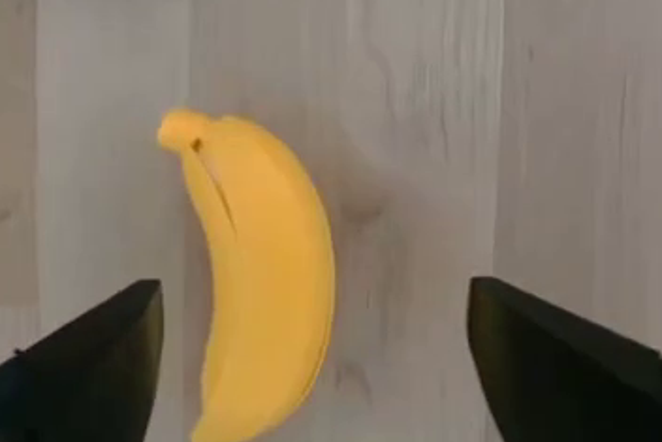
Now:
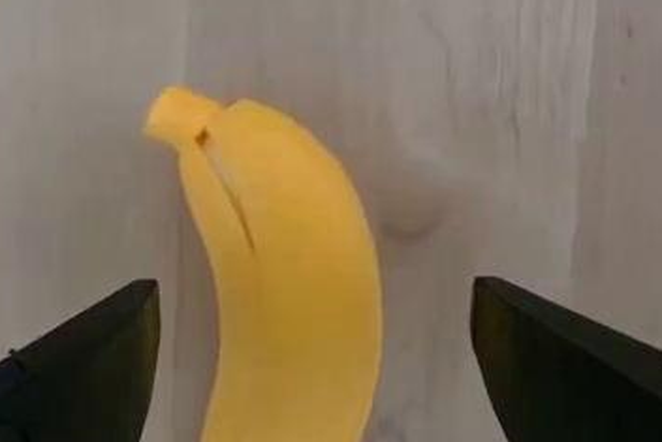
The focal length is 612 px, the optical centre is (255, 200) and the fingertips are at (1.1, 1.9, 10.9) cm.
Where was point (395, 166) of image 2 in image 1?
[349, 162]
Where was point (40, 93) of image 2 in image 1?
[80, 114]
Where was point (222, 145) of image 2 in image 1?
[212, 151]
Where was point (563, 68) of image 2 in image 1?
[479, 85]
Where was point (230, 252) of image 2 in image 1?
[220, 234]
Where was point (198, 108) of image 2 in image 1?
[194, 123]
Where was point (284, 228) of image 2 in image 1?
[257, 216]
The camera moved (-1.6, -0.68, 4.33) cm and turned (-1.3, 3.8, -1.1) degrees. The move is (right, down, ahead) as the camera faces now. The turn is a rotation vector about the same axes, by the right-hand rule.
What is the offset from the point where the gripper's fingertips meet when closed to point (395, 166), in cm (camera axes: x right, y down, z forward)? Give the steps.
Match in image 1: (349, 162)
Lens distortion: small
With the camera's turn undone = (349, 162) rotated by (1.3, -3.8, 1.1) degrees = (309, 150)
Disparity in x = 309 − 395 = -86 px
Pixels from centre = 309 − 255 = 54 px
Depth = (focal length × move right − pixels from centre × move ahead) / disparity = (612 × (-1.6) − 54 × 4.33) / (-86) = (-979.2 − 233.82) / (-86) = -1213.02 / (-86) = 14.1 cm
Right of the camera = (x − centre x) × depth / focal length = (395 − 255) × 14.1 / 612 = 3.2 cm
Down from the camera = (y − centre y) × depth / focal length = (166 − 200) × 14.1 / 612 = -0.8 cm
Offset = (right, down, depth) − fingertips = (3.2, -0.8, 14.1) − (1.1, 1.9, 10.9) = (2.1, -2.7, 3.2) cm
Between the fingers? no
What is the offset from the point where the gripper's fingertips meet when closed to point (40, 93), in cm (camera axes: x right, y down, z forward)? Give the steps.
Match in image 1: (80, 114)
Lens distortion: small
With the camera's turn undone = (80, 114) rotated by (1.3, -3.8, 1.1) degrees = (36, 94)
Disparity in x = 36 − 40 = -4 px, too small to triangulate
Depth by eye ≈ 13.7 cm
Right of the camera = (x − centre x) × depth / focal length = (40 − 255) × 13.7 / 612 = -4.8 cm
Down from the camera = (y − centre y) × depth / focal length = (93 − 200) × 13.7 / 612 = -2.4 cm
Offset = (right, down, depth) − fingertips = (-4.8, -2.4, 13.7) − (1.1, 1.9, 10.9) = (-5.9, -4.3, 2.8) cm
Between the fingers? no
